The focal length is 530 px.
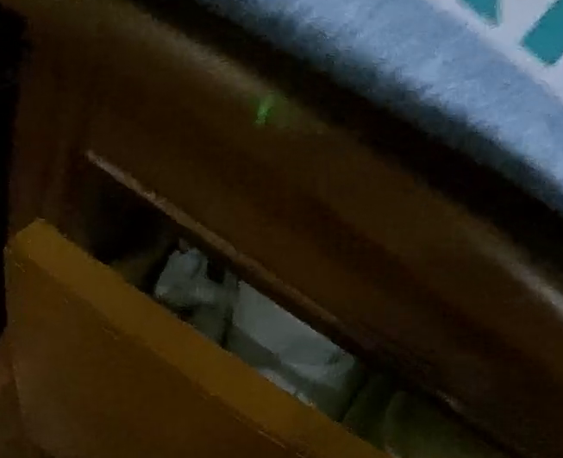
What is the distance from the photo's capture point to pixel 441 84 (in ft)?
0.273

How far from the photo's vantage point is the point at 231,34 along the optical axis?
8.9 cm

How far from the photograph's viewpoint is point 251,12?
0.079 meters

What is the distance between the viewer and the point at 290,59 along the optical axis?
0.088m

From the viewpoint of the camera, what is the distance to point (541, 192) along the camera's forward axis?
76 millimetres

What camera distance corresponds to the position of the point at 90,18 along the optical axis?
9.9 centimetres

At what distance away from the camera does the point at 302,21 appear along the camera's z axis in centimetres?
7.8

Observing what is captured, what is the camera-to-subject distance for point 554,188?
74 millimetres
